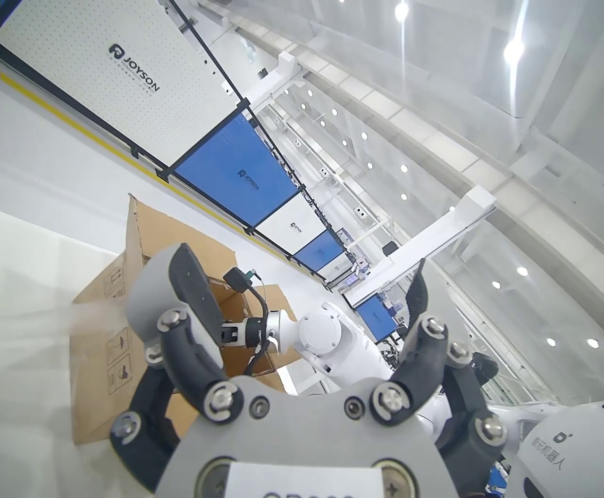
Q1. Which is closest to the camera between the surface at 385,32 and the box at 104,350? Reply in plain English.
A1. Measured from the camera, the closer of the surface at 385,32 and the box at 104,350 is the box at 104,350.

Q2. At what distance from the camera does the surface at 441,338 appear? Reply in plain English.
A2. Measured from the camera, the surface at 441,338 is 0.08 metres away.

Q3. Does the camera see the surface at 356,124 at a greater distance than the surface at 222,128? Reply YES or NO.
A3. YES

